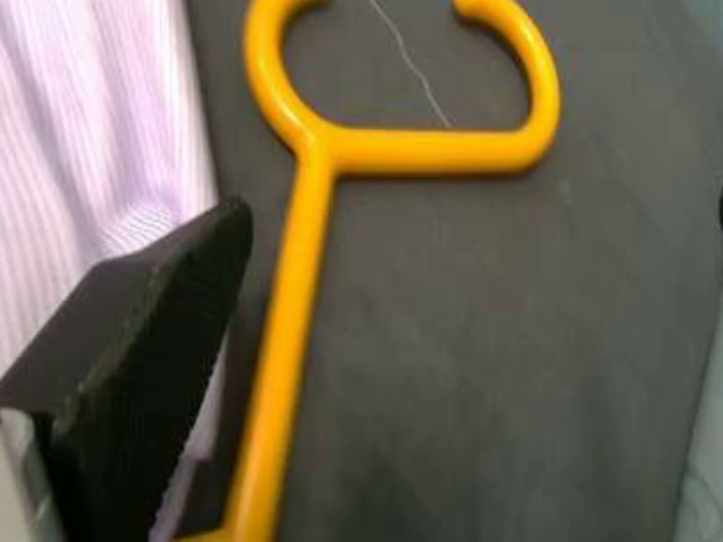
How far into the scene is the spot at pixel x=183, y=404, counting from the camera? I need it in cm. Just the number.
10.1
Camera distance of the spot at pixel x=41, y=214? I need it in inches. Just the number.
5.6
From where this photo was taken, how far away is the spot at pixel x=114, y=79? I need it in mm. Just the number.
161
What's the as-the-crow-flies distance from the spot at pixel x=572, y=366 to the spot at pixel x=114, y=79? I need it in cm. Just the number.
15.9
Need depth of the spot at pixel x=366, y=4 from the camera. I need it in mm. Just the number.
214
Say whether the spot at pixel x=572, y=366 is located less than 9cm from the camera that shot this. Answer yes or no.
no
